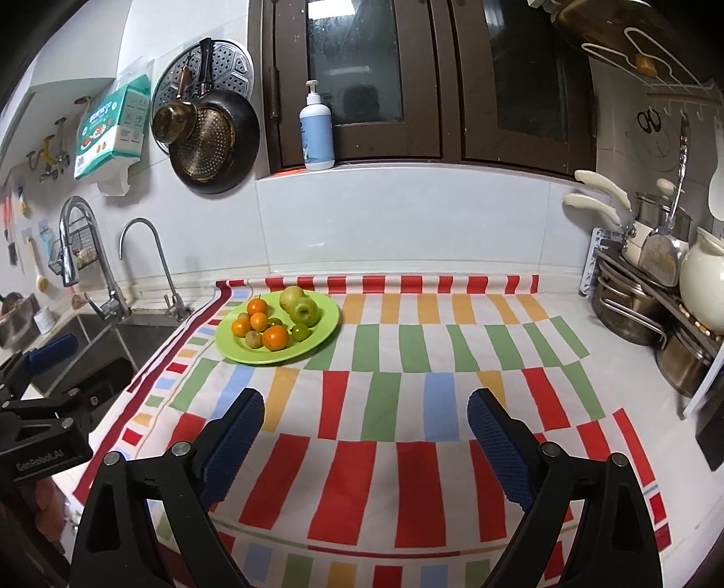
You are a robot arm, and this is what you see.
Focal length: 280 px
Q1. Find the distance between the green plate near (x=326, y=326) and the camera. Answer in millimetres. Format: JSON
A1. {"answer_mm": 442}

Q2. Which of the spot at (x=590, y=314) and the spot at (x=489, y=373) is at the greater distance from the camera? Format: JSON
A2. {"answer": "spot at (x=590, y=314)"}

Q3. Judging from the image, how far is the striped cloth near (x=407, y=398) from the green plate near (x=326, y=326)? Answer in millimetres. Format: JSON
A3. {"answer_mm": 183}

Q4. What's the length of the vector from the spot at (x=590, y=314) to the spot at (x=489, y=373)? Answer in millimetres. Format: JSON
A4. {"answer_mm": 330}

Q5. How far into the scene is the striped cloth near (x=407, y=398), counting from the camera? Answer in millimetres. Format: JSON
A5. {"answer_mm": 324}

